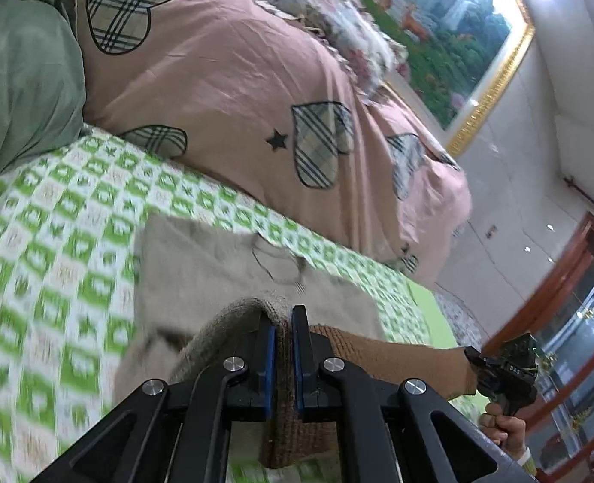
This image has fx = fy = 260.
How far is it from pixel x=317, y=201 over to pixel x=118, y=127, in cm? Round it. 46 centimeters
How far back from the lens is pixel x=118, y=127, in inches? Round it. 15 inches
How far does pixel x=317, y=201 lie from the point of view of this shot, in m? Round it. 0.61 meters
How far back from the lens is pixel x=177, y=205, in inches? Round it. 15 inches
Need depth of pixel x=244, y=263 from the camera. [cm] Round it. 42 centimeters
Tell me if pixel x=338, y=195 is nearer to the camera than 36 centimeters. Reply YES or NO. NO
